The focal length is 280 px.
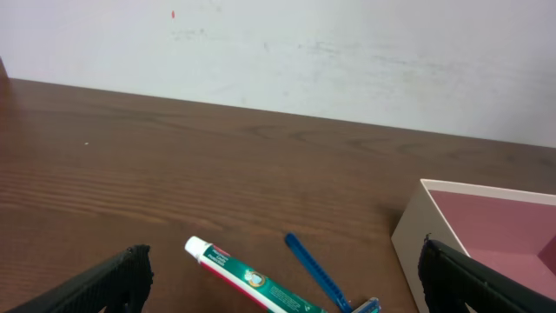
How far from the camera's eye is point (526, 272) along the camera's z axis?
1.054 ft

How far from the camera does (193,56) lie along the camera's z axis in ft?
1.819

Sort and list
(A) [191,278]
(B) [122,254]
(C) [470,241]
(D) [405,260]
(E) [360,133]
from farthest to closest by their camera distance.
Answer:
(E) [360,133], (C) [470,241], (D) [405,260], (A) [191,278], (B) [122,254]

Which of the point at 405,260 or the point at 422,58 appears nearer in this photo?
the point at 405,260

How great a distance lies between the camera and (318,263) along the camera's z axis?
29.8 cm

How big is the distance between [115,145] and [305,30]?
383mm

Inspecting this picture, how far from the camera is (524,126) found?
24.41 inches

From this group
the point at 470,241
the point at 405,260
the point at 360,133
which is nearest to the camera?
the point at 405,260

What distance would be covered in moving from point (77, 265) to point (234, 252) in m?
0.145

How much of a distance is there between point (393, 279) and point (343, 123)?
1.241 ft

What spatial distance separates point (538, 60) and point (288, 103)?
49.4cm

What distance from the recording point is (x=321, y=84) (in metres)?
0.579

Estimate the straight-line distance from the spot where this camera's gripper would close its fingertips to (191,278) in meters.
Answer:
0.204

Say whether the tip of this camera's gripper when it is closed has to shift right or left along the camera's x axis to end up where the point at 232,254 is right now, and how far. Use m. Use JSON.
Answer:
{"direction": "left", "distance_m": 0.049}

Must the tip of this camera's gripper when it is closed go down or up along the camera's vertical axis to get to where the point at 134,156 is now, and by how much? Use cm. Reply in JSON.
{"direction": "up", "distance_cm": 3.6}

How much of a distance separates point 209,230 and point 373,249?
0.614 feet

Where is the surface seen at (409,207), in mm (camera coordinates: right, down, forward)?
(139, 54, 302)

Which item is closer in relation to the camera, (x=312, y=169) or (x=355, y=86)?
(x=312, y=169)

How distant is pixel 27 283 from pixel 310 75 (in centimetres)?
51.1

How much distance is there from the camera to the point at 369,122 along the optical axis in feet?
2.042

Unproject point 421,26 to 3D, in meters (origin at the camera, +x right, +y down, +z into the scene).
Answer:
(0.262, -0.242, 0.517)

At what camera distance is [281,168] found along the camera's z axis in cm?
43.8

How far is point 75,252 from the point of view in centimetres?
27.0

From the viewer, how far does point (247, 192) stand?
1.244 feet

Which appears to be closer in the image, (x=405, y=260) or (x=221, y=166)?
(x=405, y=260)

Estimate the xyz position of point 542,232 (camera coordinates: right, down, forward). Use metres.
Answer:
(0.306, 0.088, 0.326)

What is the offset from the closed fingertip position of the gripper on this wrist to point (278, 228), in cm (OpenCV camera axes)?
(-0.1, 4.9, 23.6)
